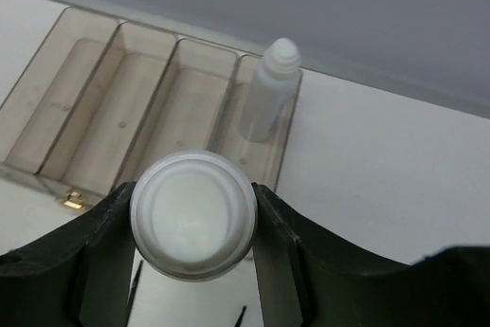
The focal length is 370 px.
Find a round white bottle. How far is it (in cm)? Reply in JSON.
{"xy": [194, 213], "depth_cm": 10.7}
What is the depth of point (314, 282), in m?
0.064
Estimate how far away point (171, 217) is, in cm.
10.8
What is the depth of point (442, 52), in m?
0.483
